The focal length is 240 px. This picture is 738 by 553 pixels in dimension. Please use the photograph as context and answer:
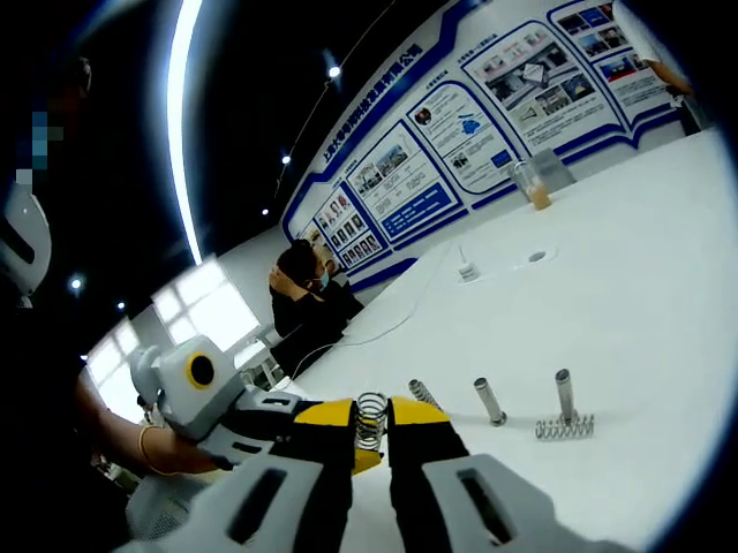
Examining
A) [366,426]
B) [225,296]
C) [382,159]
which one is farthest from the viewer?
[225,296]

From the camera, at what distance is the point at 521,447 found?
0.451ft

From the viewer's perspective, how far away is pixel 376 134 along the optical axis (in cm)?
229.4

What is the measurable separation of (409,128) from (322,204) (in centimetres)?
193.9

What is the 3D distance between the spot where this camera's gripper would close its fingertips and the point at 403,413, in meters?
0.041

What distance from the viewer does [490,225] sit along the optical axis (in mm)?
937

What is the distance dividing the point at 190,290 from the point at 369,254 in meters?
3.487

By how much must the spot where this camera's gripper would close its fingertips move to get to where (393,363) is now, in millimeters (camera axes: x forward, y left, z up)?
(298, -33, -81)

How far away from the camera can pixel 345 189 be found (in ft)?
10.113

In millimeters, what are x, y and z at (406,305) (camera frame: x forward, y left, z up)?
(683, -95, -60)

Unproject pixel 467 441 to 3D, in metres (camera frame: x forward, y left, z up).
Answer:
(0.182, -0.089, -0.149)

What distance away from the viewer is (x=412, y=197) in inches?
99.45

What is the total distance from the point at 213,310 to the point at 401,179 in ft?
13.085

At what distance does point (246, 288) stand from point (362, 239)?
102.37 inches

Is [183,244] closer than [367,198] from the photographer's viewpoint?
No

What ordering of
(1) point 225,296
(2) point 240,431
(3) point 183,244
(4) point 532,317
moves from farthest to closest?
1. (1) point 225,296
2. (3) point 183,244
3. (4) point 532,317
4. (2) point 240,431

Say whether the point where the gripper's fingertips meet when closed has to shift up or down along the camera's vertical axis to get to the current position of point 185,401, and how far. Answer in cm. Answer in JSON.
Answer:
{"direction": "down", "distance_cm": 1.8}

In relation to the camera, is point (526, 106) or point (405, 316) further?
point (526, 106)

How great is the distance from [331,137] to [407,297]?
281.4cm

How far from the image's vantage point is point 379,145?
236.4cm

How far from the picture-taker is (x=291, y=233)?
4723mm

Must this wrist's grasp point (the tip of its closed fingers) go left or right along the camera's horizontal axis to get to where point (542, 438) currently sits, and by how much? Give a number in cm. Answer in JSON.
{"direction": "right", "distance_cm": 13.4}

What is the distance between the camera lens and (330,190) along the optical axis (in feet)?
10.773

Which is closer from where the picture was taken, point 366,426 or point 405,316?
point 366,426

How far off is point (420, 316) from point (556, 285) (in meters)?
0.315

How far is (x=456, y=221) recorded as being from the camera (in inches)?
93.17

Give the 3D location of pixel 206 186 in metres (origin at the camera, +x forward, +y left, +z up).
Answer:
(2.638, 2.356, 1.401)
